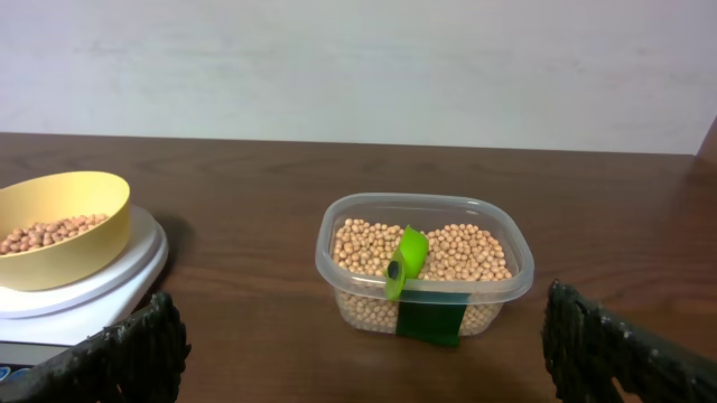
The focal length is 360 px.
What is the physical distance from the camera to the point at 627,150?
62.4 centimetres

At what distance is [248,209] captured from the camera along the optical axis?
0.440 metres

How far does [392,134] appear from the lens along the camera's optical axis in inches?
24.14

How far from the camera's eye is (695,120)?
23.47 inches

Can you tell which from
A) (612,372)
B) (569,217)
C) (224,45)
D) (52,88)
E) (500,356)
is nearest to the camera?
(612,372)

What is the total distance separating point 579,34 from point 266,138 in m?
0.510

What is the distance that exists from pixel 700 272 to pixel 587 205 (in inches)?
5.39

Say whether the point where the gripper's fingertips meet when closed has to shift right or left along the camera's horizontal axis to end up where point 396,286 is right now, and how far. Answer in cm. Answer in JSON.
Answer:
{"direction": "right", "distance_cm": 2.3}

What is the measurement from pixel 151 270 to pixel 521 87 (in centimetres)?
56.3

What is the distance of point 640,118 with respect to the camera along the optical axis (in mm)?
595

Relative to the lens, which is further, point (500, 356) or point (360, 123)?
point (360, 123)

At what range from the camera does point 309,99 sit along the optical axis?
58.1cm

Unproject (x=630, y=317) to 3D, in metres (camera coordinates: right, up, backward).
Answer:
(0.241, -0.103, -0.315)

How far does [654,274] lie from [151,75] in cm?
70.8

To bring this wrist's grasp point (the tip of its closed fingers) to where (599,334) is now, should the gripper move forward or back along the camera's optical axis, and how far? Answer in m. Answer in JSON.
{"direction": "back", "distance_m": 0.024}

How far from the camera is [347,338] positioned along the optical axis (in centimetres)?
28.7

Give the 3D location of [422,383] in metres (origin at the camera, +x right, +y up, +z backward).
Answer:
(0.048, -0.131, -0.257)

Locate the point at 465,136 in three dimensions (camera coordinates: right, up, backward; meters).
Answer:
(0.187, 0.108, -0.614)

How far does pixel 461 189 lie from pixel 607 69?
1.024ft

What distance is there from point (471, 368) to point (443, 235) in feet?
0.360

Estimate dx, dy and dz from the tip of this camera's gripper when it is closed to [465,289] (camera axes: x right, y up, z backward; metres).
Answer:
(0.073, -0.024, -0.143)

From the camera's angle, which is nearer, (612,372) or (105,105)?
(612,372)

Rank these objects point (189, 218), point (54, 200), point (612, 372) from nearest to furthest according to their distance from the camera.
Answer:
1. point (612, 372)
2. point (54, 200)
3. point (189, 218)

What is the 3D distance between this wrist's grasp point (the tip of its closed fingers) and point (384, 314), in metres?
0.184

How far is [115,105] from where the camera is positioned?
591 mm

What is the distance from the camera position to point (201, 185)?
0.488 m

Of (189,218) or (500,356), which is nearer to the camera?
(500,356)
